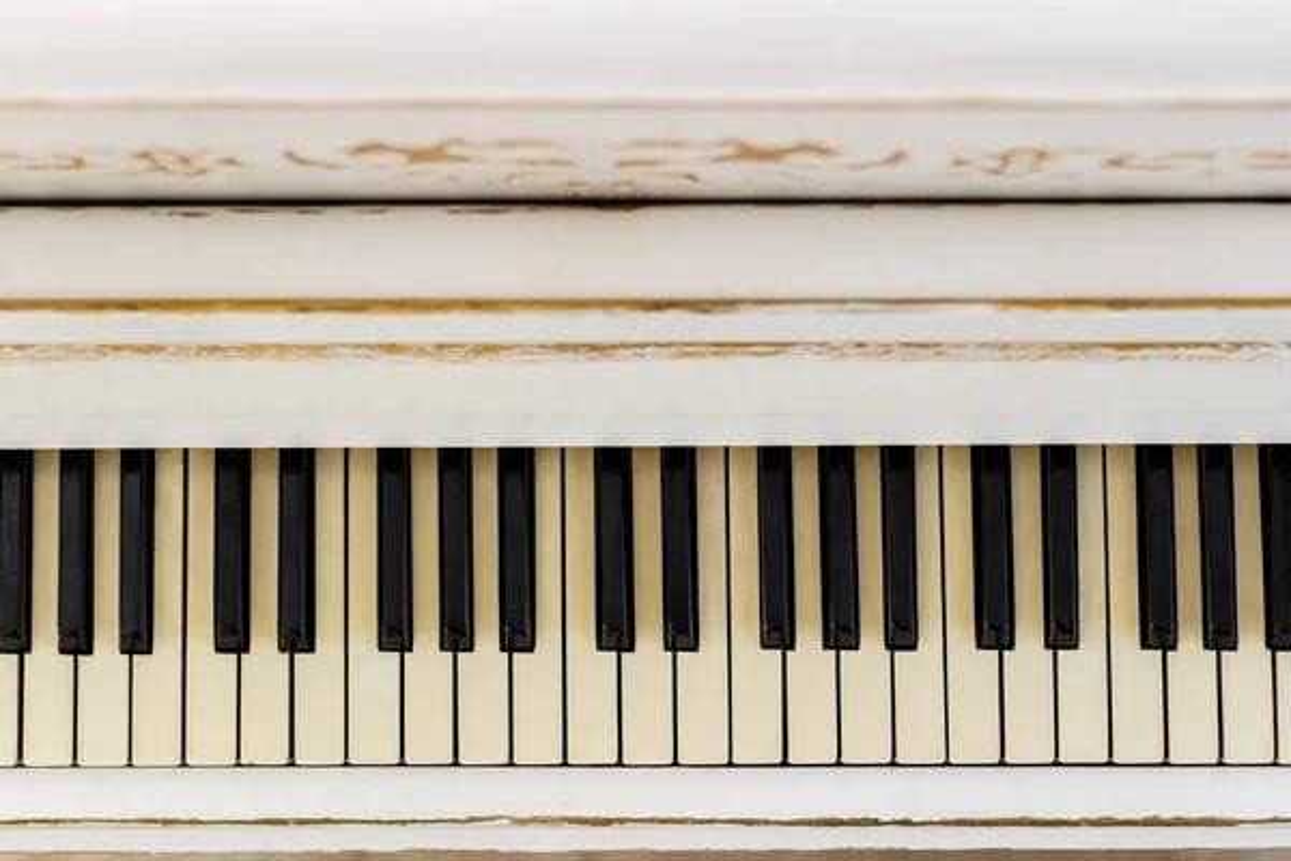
Whats the length of the white key at (44, 651)
I need it in cm. No need to be exact.
Answer:
14
Whats the length of the black key at (136, 552)
I need it in cm. No need to be exact.
Answer:
9
Whats the length of the ivory-colored key at (201, 631)
I need it in cm. No need to be exact.
Answer:
14
Before I pick it up, is the ivory-colored key at (201, 631) wider than 1.2 cm?
Answer:
Yes.
If you measured straight from the black key at (136, 552) to the white key at (44, 651) with a ruler, what would you get? I need it in cm. No need to be exact.
Answer:
7
